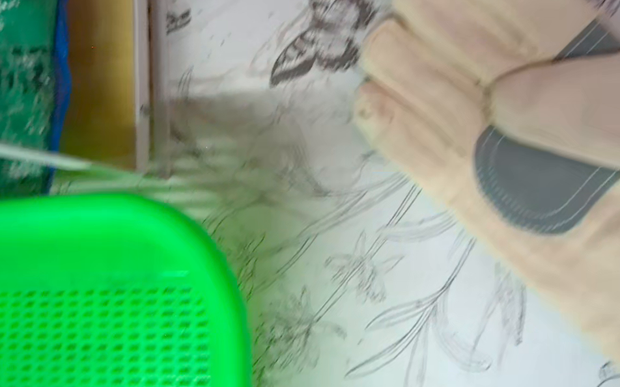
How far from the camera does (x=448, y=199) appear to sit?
25.1 cm

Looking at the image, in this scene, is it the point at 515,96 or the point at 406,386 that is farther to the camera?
the point at 406,386

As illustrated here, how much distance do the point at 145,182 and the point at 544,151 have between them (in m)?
0.254

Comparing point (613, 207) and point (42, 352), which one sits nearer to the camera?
point (613, 207)

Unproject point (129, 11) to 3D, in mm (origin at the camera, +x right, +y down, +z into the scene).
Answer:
(-115, -109, 280)

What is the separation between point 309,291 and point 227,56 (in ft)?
0.518

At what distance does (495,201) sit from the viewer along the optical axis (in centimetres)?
24.4

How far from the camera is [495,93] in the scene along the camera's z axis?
0.788ft

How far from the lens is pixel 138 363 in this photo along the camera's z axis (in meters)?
0.293

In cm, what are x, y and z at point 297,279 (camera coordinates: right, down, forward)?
(-0.8, 4.9, 27.8)

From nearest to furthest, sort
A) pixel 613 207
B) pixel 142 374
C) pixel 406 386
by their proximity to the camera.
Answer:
pixel 613 207 < pixel 406 386 < pixel 142 374

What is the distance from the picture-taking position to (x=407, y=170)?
257mm

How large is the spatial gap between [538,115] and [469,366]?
13.6 centimetres

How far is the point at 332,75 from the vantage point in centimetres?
28.2

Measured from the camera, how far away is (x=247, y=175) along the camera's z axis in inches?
11.45

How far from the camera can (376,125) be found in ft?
0.839

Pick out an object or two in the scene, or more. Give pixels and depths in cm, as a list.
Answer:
- cream work glove (605,197): 23.2 cm

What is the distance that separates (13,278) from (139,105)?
15.4 cm
